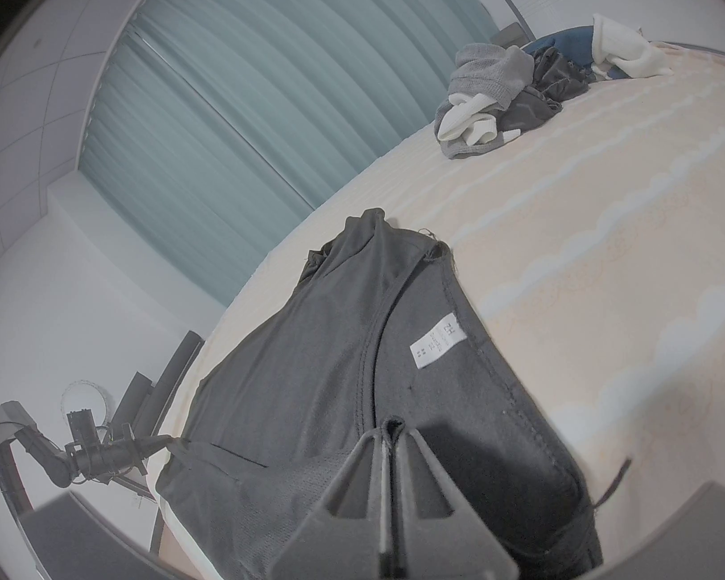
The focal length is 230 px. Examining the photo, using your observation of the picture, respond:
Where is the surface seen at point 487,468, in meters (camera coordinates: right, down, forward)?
(0.044, 0.063, 0.061)

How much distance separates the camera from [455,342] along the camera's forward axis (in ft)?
0.36

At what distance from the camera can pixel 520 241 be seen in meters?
0.13

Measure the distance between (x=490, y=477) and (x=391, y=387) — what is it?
2.83 inches

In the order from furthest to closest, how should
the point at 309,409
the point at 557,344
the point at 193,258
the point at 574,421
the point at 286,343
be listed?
the point at 193,258 → the point at 286,343 → the point at 309,409 → the point at 557,344 → the point at 574,421

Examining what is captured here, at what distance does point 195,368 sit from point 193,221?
1620 millimetres

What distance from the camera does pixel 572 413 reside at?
0.06 m

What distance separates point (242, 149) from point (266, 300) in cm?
146.8

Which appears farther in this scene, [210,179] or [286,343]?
[210,179]

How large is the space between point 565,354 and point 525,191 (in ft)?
0.48

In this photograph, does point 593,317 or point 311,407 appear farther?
point 311,407

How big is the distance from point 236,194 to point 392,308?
1913 mm

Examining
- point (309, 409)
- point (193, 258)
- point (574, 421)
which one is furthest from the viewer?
point (193, 258)

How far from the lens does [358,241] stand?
1.002 ft

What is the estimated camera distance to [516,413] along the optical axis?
0.07 meters

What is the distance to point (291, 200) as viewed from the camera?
162.4 cm

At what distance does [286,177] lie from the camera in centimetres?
151.9

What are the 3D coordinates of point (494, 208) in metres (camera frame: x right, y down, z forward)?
(0.108, -0.069, 0.170)

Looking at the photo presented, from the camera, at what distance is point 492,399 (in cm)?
7.9

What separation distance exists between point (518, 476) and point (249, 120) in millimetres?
1883

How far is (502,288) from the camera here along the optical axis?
0.12 m

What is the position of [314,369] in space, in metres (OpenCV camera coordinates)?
(-0.040, 0.065, 0.182)
